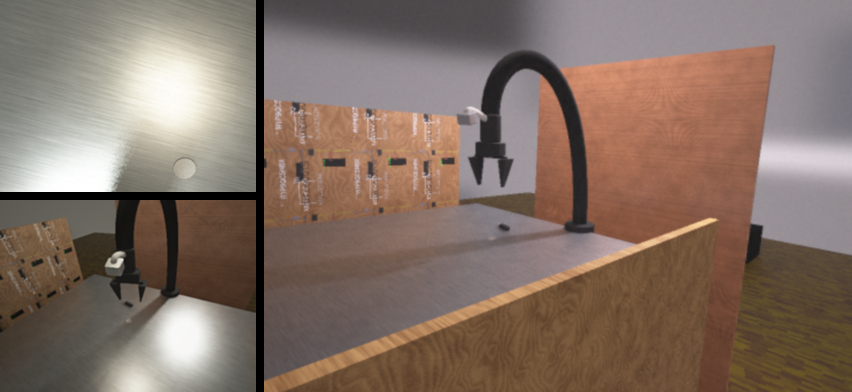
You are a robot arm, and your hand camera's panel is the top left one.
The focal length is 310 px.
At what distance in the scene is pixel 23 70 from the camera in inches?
11.66

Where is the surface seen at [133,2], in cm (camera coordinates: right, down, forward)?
(0.6, -8.1, 27.5)

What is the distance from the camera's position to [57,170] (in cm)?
31.5

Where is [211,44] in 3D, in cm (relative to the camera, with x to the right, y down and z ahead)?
(7.6, -4.6, 27.6)

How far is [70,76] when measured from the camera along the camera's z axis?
29.4 cm

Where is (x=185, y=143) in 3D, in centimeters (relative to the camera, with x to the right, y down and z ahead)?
(5.7, 4.8, 29.8)

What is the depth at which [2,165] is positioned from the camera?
31.9 centimetres

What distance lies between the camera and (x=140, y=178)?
1.018 feet

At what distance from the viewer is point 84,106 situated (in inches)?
11.76

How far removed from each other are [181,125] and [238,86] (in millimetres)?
66

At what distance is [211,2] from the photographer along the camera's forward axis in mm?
269

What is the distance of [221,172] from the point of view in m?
0.301

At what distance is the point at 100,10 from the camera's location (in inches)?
10.98
